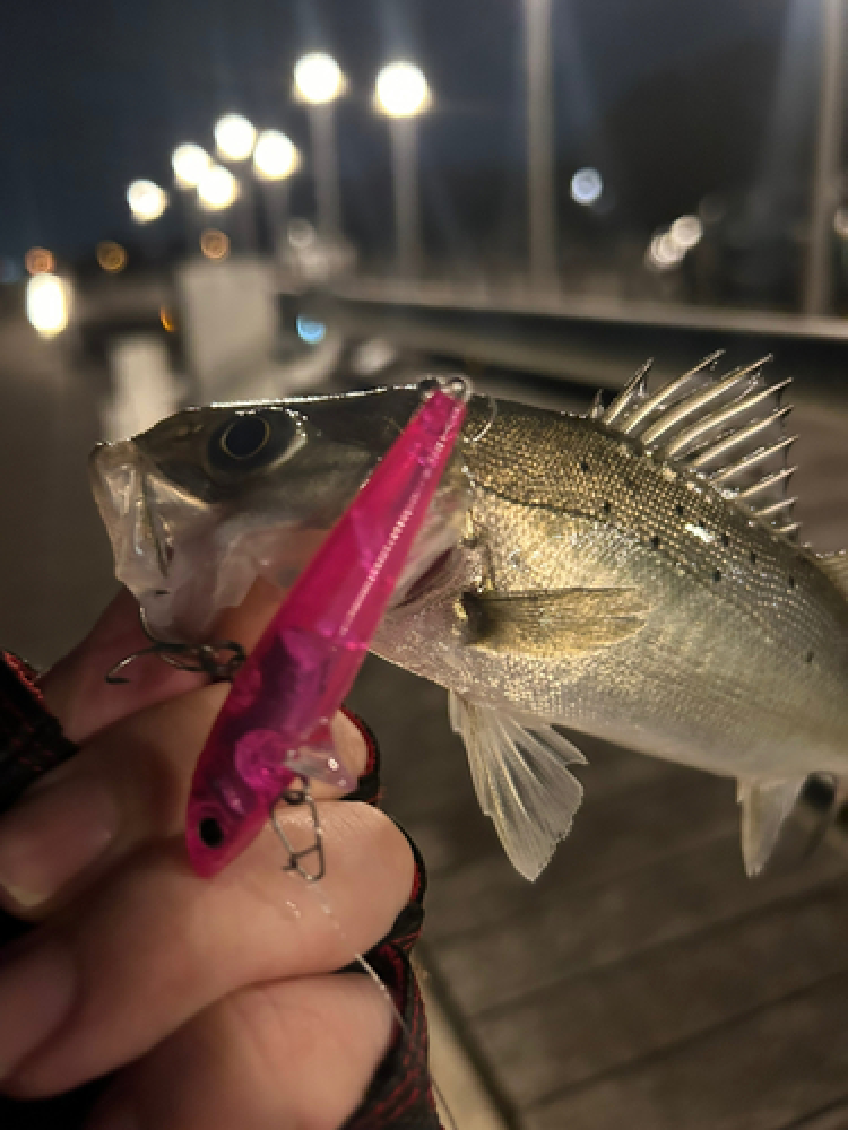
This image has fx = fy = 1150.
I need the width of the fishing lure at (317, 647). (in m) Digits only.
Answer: 0.013
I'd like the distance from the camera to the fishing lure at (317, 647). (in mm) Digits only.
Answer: 147
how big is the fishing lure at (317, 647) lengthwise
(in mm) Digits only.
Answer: 72
